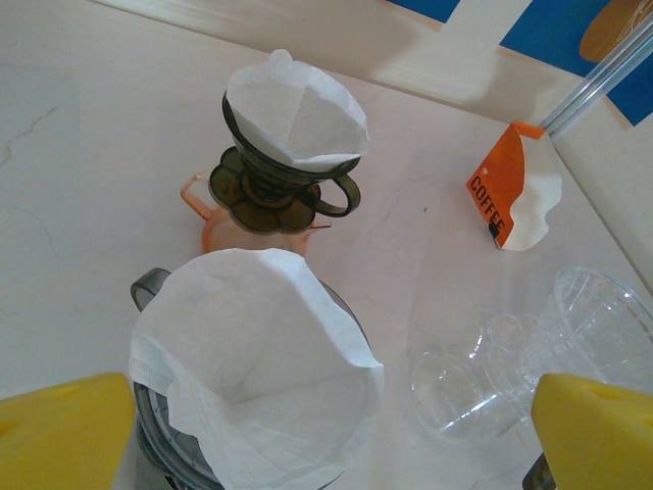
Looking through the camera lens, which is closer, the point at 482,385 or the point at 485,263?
the point at 482,385

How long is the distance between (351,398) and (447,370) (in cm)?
27.2

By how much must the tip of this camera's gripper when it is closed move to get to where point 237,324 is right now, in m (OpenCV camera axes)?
(-0.045, 0.004, 0.100)

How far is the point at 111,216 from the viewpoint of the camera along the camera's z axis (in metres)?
0.37

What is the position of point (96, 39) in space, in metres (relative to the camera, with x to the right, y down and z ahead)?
(-0.287, -0.255, 0.493)

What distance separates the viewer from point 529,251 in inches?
24.02

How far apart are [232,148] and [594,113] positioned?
844mm

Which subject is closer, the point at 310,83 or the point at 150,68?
the point at 310,83

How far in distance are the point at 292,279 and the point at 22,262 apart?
0.26 m

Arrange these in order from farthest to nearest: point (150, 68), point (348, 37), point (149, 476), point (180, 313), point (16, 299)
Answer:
point (348, 37)
point (150, 68)
point (16, 299)
point (149, 476)
point (180, 313)

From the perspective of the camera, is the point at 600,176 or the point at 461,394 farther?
the point at 600,176

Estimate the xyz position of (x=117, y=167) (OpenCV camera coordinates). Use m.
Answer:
(-0.211, -0.077, 0.402)

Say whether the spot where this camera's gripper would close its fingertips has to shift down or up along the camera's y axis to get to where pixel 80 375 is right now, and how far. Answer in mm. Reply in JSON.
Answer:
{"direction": "down", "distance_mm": 61}

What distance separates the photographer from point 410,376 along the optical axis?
1.322 ft

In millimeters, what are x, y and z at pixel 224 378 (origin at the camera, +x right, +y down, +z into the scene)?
(-51, 67, 201)

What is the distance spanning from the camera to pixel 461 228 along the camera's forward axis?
57.5 centimetres

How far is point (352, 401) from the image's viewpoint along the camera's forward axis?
0.19 meters

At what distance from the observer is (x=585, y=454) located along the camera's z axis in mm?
77

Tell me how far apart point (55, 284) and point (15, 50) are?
29.5 cm

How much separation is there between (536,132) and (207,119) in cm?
43.7

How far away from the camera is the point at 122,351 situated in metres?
0.31

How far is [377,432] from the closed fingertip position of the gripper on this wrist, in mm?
296

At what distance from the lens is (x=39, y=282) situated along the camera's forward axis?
314 millimetres

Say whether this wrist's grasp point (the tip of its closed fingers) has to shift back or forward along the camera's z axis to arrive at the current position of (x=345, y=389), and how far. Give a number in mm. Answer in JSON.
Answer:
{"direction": "forward", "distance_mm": 95}

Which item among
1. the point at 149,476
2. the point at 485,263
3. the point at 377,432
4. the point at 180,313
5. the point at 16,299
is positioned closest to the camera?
the point at 180,313

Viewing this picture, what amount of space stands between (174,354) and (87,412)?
0.319 ft

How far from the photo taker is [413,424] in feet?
1.23
